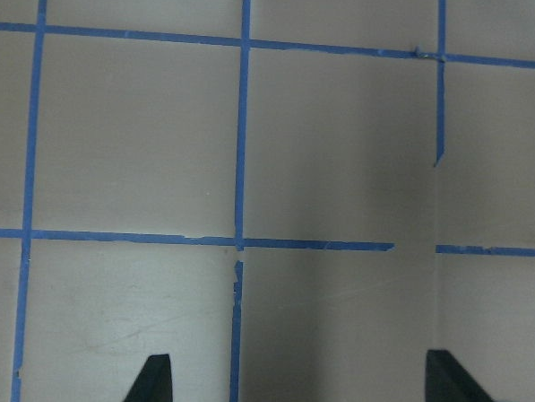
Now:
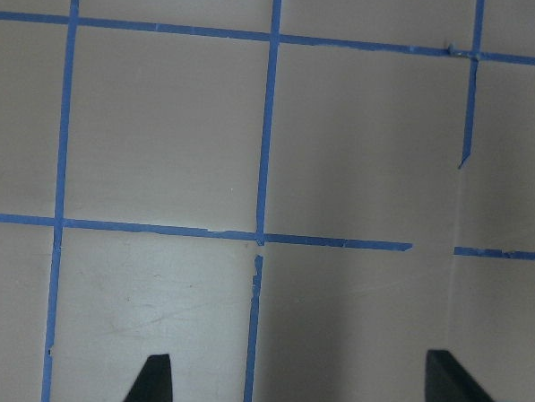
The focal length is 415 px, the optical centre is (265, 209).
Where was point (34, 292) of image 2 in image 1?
[0, 310]
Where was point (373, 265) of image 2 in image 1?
[355, 266]
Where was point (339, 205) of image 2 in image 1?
[318, 206]
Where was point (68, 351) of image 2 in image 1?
[38, 372]
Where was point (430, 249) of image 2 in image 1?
[411, 247]
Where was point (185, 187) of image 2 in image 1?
[160, 193]
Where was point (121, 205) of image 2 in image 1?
[93, 214]
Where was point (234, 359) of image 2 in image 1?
[216, 372]
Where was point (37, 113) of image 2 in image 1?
[4, 122]
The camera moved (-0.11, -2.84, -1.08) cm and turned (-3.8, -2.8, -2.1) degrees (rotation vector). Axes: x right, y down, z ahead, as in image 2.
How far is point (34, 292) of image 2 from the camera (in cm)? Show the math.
Same point in image 1: (0, 310)
Lens distortion: small
Corrected for the turn = (0, 310) rotated by (3.8, 2.8, 2.1) degrees = (28, 270)
Parallax in y = 270 - 292 = -22 px
Pixels from centre = 270 - 209 = 61 px
Depth = (focal length * move down - pixels from centre * move ahead) / parallax = (415 * (-2.84) - 61 * (-1.08)) / (-22) = (-1178.6 - (-65.88)) / (-22) = -1112.72 / (-22) = 50.6 cm
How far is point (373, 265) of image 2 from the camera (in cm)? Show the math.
Same point in image 1: (355, 266)
Lens distortion: small
Corrected for the turn = (355, 266) rotated by (3.8, 2.8, 2.1) degrees = (374, 242)
Parallax in y = 242 - 265 = -23 px
Pixels from centre = 242 - 209 = 33 px
Depth = (focal length * move down - pixels from centre * move ahead) / parallax = (415 * (-2.84) - 33 * (-1.08)) / (-23) = (-1178.6 - (-35.64)) / (-23) = -1142.96 / (-23) = 49.7 cm
